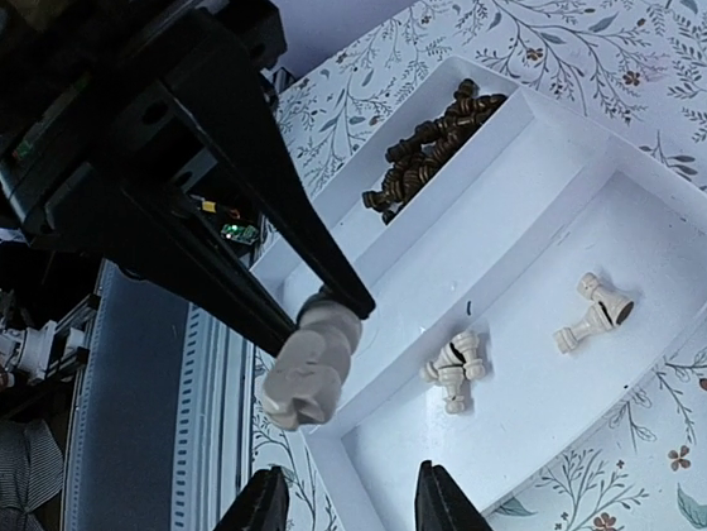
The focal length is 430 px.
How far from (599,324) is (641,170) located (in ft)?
0.300

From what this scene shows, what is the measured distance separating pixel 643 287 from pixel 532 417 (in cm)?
9.4

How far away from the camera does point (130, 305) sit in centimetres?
62.3

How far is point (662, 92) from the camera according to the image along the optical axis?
22.3cm

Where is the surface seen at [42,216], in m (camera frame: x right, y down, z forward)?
(-0.077, -0.012, 0.087)

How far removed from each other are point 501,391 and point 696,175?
17.5 centimetres

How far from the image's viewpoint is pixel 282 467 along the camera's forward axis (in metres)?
0.309

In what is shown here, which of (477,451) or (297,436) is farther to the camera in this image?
(297,436)

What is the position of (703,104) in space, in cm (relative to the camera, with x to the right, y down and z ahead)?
(22.7, -10.3, 20.1)

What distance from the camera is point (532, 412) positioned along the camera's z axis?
0.213m

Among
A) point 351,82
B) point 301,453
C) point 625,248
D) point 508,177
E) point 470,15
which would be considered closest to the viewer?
point 625,248

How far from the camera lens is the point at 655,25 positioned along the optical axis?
23.8cm

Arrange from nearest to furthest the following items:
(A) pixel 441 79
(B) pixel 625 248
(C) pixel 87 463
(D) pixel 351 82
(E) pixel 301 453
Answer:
(B) pixel 625 248 → (E) pixel 301 453 → (A) pixel 441 79 → (D) pixel 351 82 → (C) pixel 87 463

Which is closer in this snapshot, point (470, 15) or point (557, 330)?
point (557, 330)

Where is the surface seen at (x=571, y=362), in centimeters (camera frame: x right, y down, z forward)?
(11.8, 5.2, 21.0)

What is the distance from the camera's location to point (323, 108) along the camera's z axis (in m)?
0.473

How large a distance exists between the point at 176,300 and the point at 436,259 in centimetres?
36.6

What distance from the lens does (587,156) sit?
24.6cm

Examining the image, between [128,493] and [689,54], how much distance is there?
0.712m

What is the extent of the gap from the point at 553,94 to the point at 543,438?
23.8 cm

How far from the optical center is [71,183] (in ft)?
0.272

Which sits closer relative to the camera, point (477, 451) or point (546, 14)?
point (477, 451)

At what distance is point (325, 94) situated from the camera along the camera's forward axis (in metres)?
0.487
